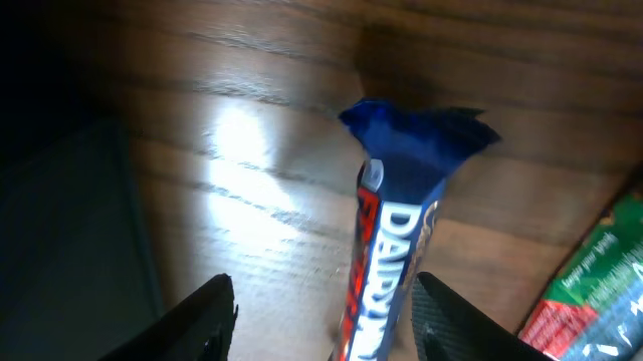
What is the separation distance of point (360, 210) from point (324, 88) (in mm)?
36

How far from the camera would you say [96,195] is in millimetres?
101

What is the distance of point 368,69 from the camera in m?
0.09

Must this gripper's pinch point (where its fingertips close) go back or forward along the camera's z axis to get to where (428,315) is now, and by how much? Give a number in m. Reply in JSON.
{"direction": "back", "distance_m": 0.017}

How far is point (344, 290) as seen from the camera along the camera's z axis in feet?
0.45

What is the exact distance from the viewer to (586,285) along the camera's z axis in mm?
106

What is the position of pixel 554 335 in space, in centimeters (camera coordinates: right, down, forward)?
(8.4, 5.6, 11.6)

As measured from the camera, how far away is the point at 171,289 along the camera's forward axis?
0.15 m

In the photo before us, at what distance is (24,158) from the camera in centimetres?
7.6

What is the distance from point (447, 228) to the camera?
0.376ft

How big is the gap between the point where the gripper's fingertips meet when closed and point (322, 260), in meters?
0.04

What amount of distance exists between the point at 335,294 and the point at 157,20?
117 millimetres

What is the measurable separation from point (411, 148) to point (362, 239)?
0.03 meters

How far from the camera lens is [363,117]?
7.8cm

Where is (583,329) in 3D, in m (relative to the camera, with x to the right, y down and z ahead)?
(0.089, 0.051, 0.108)

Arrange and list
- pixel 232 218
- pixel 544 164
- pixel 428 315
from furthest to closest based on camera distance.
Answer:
1. pixel 232 218
2. pixel 544 164
3. pixel 428 315

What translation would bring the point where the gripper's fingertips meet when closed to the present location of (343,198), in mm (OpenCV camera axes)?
(9, -28, 18)

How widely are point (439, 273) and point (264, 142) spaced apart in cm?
8.3

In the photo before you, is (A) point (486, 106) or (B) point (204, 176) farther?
(B) point (204, 176)

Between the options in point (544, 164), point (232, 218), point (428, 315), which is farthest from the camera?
point (232, 218)

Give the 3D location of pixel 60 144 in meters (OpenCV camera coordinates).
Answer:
(-0.068, -0.009, 0.085)

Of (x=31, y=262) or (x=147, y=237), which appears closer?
(x=31, y=262)

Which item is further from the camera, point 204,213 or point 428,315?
point 204,213

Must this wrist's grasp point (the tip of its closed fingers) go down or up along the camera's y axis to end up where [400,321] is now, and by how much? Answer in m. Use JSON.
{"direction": "down", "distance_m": 0.028}

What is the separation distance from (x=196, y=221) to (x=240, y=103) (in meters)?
0.05

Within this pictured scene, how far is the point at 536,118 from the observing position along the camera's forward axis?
0.09 metres

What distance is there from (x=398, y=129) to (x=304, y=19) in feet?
0.13
